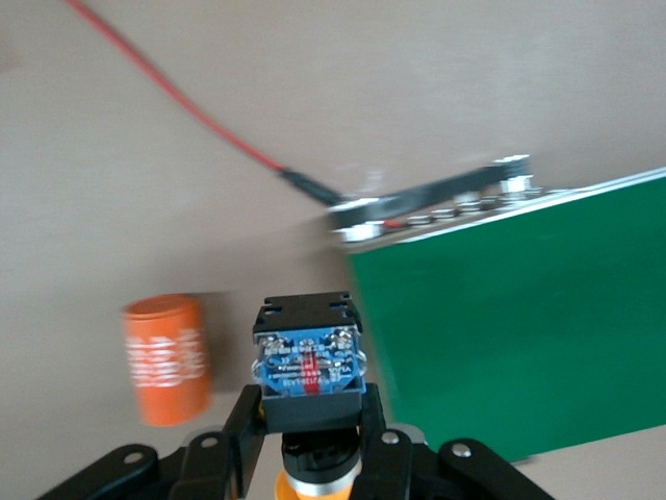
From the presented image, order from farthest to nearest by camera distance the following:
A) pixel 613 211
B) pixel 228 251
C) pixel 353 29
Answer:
pixel 228 251 → pixel 353 29 → pixel 613 211

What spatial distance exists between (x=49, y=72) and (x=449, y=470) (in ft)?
1.054

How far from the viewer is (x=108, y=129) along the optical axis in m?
0.270

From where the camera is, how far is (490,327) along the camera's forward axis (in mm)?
228

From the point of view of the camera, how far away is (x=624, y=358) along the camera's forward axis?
0.755 ft

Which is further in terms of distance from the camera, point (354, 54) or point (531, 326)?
point (354, 54)

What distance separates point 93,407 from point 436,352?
0.875 ft

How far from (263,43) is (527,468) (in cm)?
37.8

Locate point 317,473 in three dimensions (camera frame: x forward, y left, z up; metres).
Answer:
(0.137, 0.006, -0.075)

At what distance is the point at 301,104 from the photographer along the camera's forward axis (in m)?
0.268

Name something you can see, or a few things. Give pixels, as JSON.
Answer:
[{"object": "red wire", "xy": [177, 99]}, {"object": "yellow-orange button", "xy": [314, 488]}]

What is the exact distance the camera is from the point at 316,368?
0.131 m

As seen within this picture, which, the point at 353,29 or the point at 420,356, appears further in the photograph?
the point at 353,29

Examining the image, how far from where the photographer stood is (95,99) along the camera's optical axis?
266 mm

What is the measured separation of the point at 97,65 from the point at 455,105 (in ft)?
0.781

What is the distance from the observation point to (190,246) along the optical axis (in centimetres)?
28.7

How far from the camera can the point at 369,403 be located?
14.2 cm

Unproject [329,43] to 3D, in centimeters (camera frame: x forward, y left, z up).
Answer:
(26.1, 0.4, 13.8)
